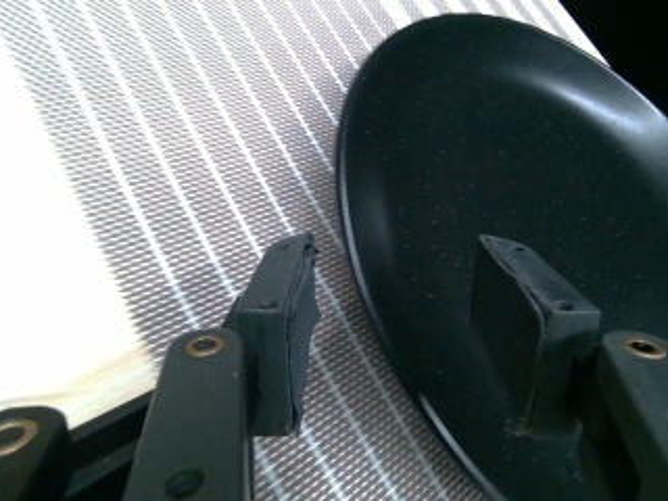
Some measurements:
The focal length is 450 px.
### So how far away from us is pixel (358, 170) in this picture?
131 mm

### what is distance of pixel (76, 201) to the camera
123 mm

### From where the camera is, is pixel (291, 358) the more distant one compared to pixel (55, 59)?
nope

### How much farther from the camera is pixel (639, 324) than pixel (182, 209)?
40 mm

